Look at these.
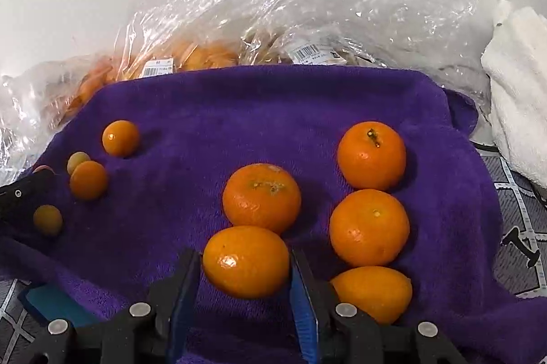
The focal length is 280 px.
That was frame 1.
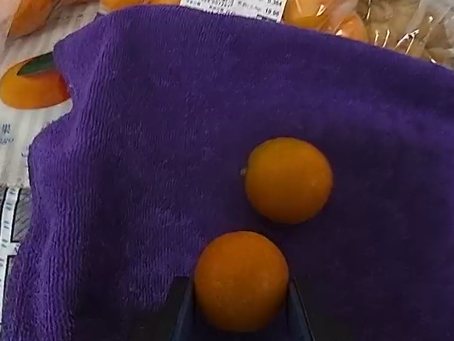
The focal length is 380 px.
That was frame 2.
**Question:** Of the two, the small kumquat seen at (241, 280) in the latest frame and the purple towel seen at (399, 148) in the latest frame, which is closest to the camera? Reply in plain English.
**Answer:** The small kumquat is closer to the camera.

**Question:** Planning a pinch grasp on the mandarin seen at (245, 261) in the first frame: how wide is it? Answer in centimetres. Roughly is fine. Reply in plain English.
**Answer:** roughly 3 centimetres

